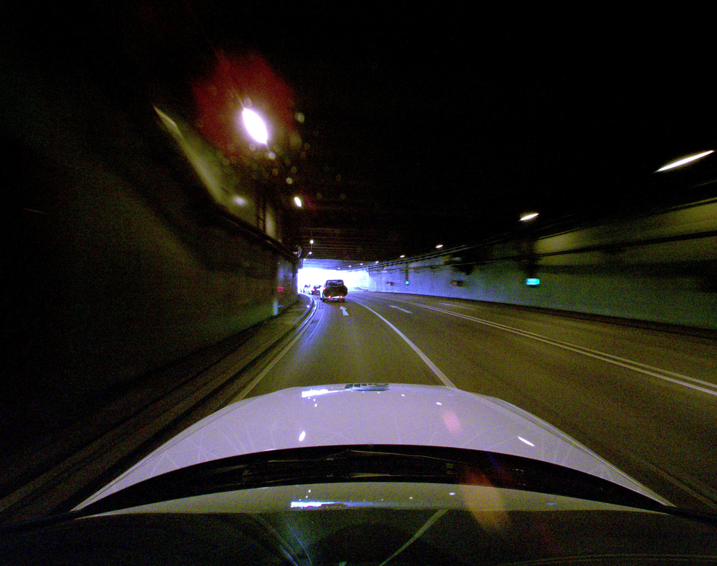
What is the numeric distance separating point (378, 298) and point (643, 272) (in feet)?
58.1

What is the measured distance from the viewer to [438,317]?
449 inches

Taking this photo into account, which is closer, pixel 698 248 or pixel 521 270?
pixel 698 248

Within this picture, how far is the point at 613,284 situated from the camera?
33.4 feet

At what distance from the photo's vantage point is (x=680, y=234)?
26.3 ft

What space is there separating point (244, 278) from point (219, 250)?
1.76 m

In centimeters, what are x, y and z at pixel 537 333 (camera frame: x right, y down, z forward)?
(480, 144, 742)

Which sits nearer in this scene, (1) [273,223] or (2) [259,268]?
(2) [259,268]

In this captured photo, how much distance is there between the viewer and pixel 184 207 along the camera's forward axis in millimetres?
5338

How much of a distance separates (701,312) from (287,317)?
13494mm

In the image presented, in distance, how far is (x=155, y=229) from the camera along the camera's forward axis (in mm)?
4527

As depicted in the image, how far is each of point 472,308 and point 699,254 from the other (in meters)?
7.88

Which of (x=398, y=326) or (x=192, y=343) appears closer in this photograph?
(x=192, y=343)

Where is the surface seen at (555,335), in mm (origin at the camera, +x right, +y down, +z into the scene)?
(5169, 1425, 7223)

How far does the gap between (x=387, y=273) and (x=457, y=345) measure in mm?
33568

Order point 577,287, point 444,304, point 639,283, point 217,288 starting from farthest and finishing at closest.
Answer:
point 444,304, point 577,287, point 639,283, point 217,288

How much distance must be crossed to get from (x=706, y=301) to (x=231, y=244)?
522 inches

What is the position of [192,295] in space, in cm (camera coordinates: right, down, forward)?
(-355, 29, 558)

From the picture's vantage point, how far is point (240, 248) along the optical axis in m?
7.95

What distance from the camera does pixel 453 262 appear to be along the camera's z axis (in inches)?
888

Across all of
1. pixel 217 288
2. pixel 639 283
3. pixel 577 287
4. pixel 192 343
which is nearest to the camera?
pixel 192 343

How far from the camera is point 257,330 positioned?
27.8 feet

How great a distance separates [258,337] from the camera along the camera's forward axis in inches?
290
